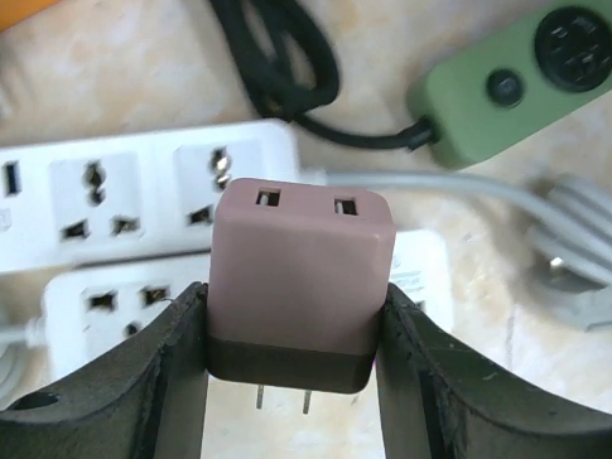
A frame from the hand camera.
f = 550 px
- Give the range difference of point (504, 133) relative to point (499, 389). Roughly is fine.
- It's 15 cm deeper.
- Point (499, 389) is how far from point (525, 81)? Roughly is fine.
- My estimate is 18 cm.
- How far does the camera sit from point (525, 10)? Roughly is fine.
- Looks like 26 cm.
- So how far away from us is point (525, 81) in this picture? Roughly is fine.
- It's about 23 cm away.
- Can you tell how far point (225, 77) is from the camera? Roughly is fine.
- It's 25 cm away.
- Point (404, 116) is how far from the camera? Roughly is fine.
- I'd estimate 25 cm.
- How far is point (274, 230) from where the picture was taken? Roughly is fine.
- 12 cm or so.
